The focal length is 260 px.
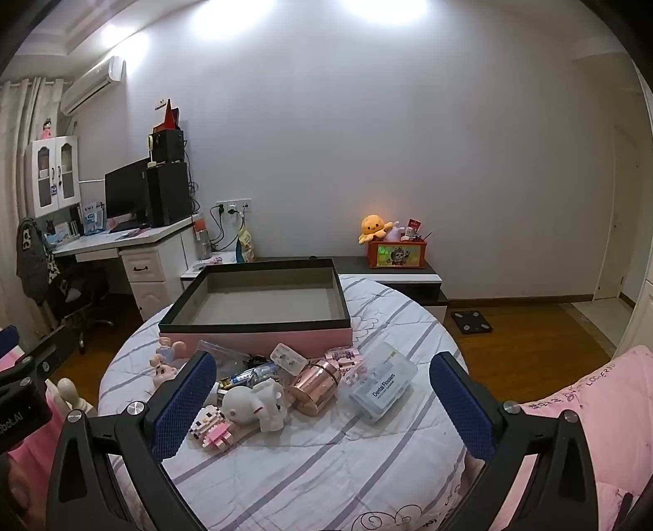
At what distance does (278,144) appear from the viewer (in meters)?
1.411

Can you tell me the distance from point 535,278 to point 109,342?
3.407m

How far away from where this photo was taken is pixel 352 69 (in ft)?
4.012

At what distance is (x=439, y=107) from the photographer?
4.176ft

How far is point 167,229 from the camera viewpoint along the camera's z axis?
1.184m

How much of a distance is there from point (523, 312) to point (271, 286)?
2.056 m

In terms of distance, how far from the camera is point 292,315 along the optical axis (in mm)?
432

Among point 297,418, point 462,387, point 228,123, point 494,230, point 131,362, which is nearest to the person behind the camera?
point 462,387

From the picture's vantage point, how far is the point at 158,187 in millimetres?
1174

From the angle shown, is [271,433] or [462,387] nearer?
[462,387]

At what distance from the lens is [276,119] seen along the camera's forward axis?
4.438 ft

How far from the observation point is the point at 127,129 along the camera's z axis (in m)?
1.319

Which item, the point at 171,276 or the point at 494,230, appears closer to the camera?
the point at 171,276

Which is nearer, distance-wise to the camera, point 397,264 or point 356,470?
point 356,470

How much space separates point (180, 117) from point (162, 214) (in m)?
0.724

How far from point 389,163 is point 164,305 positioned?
1.546m

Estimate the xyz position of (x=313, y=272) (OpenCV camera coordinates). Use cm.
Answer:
(-2.6, 1.4, 53.7)

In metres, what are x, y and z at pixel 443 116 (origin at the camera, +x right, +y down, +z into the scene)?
(0.740, -0.952, 1.293)

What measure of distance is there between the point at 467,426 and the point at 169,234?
1.509 meters

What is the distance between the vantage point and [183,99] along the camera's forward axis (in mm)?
1273

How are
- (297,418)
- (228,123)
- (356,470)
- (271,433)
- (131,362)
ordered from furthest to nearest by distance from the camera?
1. (228,123)
2. (131,362)
3. (297,418)
4. (271,433)
5. (356,470)

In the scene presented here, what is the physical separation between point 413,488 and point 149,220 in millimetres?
1634

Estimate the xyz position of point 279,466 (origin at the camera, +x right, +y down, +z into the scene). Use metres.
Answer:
(-0.043, 0.185, 0.181)
